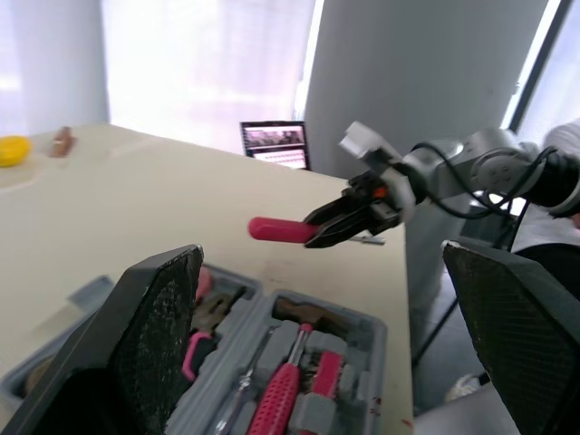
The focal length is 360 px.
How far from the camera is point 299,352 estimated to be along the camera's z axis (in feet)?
0.964

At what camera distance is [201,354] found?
0.276 metres

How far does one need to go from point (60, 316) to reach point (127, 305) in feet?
1.006

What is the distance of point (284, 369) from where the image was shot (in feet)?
0.895

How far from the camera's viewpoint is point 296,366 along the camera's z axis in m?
0.281

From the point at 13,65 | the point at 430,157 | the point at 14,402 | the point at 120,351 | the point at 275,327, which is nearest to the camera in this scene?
the point at 120,351

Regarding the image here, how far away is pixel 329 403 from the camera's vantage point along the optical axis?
0.250m

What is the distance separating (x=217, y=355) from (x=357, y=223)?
17.8cm

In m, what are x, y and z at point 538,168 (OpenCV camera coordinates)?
(0.240, -0.052, 0.345)

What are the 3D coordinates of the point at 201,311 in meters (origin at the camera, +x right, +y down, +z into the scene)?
(-0.083, 0.081, 0.319)

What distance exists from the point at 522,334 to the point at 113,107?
110.2 centimetres

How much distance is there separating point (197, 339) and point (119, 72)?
0.925m

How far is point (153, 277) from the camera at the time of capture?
72 mm

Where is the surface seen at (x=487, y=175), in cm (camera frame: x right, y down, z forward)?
(19.7, -4.6, 36.0)

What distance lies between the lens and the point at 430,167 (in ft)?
1.215

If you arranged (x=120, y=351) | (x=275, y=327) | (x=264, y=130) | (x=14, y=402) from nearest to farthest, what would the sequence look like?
1. (x=120, y=351)
2. (x=14, y=402)
3. (x=275, y=327)
4. (x=264, y=130)

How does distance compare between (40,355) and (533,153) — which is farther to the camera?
(533,153)

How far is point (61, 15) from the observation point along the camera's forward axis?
80.2 centimetres

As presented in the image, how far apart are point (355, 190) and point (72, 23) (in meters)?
0.874

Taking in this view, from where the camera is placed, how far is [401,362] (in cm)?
31.9

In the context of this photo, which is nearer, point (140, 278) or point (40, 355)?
point (140, 278)

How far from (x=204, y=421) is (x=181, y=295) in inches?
7.21
